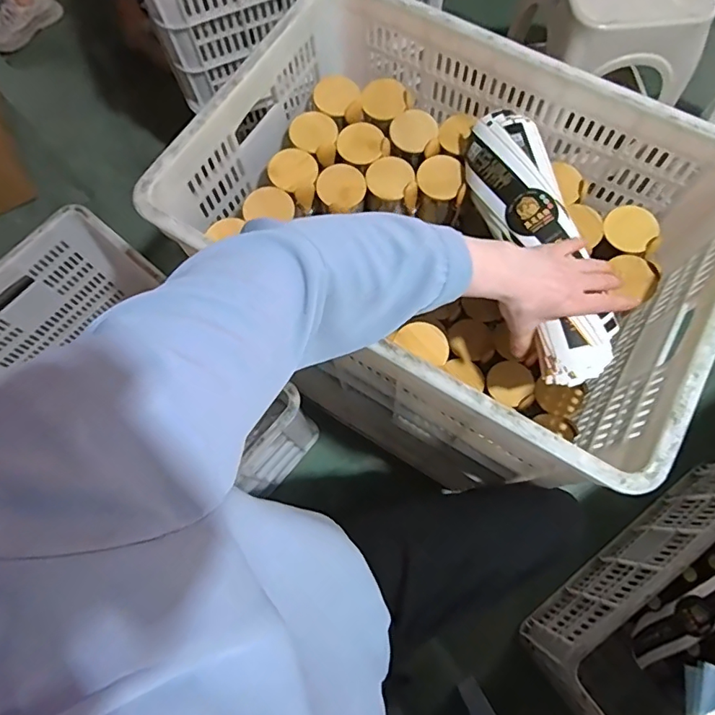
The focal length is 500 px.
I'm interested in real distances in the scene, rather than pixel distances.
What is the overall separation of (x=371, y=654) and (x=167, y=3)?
3.292 ft

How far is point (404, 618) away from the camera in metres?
0.588

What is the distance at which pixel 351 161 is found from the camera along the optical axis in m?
0.693

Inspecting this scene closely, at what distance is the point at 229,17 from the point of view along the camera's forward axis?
2.965 feet

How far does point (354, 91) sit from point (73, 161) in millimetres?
998

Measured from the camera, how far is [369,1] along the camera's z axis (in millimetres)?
628

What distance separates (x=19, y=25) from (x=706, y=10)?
5.675 ft

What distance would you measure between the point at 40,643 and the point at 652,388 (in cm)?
56.1

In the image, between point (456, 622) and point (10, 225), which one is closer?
point (456, 622)

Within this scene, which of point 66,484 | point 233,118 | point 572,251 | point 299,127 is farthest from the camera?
point 299,127

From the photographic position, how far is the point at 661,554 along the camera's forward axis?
2.899 ft

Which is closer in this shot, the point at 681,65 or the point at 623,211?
the point at 623,211

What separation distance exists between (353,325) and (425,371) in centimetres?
9.9

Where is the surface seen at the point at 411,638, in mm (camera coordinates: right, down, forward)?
(64, 328, 583)

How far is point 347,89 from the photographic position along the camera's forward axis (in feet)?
2.353

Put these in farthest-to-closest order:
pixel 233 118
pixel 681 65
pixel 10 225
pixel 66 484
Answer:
pixel 10 225 → pixel 681 65 → pixel 233 118 → pixel 66 484

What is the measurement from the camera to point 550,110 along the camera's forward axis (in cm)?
62.7

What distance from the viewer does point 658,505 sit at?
1055mm

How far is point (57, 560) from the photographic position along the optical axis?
0.160m

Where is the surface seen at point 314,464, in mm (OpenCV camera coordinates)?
(-96, 243, 1143)

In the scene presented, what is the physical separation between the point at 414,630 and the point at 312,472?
57.5 cm

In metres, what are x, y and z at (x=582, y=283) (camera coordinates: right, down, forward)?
(0.242, -0.080, 0.529)

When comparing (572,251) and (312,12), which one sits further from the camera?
(312,12)
